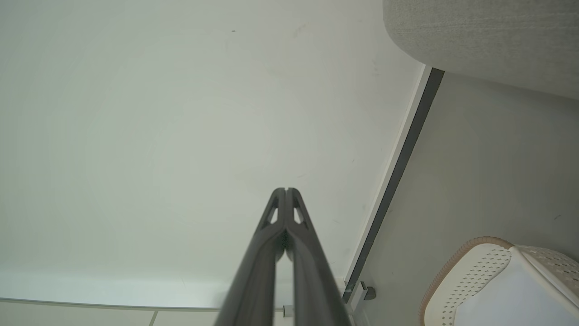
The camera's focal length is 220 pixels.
Depth-wise, how much farther is the surface at <231, 270> than the surface at <320, 218>?

Something like 13.5 cm.

What's the distance to the surface at <468, 47> from the camera position?

Somewhere near 21.8 cm.

Guess how far the surface at <198, 98> is from the lens.

Somewhere near 62.1 cm.

depth from camera for the surface at <79, 297>

Roughly 107.5 cm from the viewpoint.

